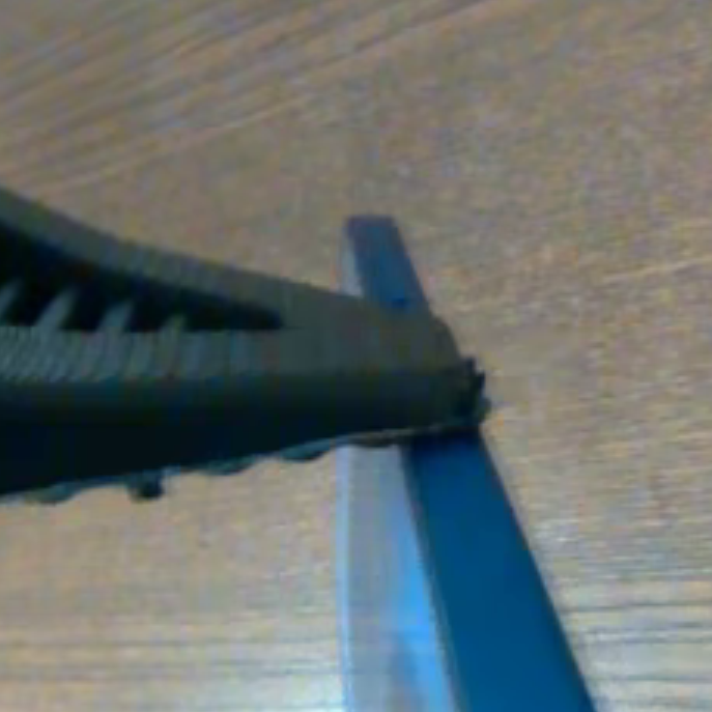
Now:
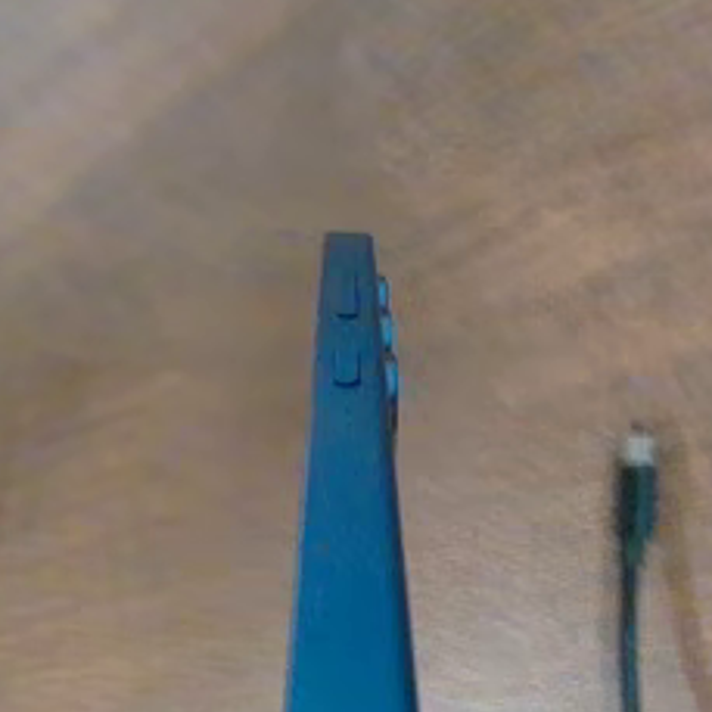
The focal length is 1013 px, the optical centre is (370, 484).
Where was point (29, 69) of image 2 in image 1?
out of view
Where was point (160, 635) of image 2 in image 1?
hidden
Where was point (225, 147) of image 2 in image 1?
out of view
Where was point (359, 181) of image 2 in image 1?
out of view
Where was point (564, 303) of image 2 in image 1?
out of view
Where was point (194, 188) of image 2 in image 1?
out of view
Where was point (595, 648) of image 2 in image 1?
out of view
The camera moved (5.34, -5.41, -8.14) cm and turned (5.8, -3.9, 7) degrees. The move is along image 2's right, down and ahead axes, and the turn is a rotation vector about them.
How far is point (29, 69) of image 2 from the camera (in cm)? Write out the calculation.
Match in image 1: out of view, so can't triangulate
Depth ≈ 38.9 cm
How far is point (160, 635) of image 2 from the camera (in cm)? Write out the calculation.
Match in image 1: hidden, so can't triangulate
Depth ≈ 38.1 cm
